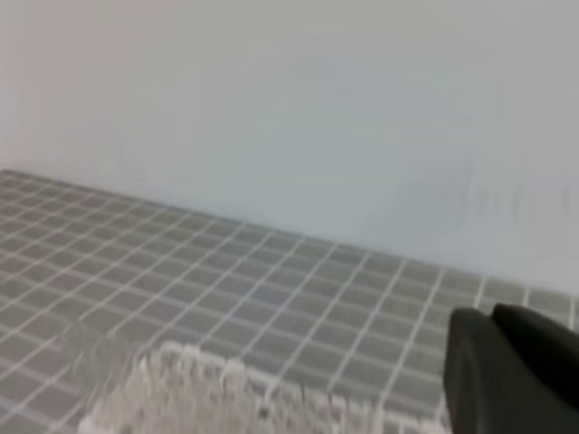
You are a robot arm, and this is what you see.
Estimate the camera's range to pixel column 287, row 275. Answer in m. A rough figure will do.
0.68 m
How far is pixel column 531, row 307 from me, looking through this camera, in m? A rough figure will do.
0.61 m
depth check: pixel column 22, row 268 beyond pixel column 424, row 310? Yes or no?
yes
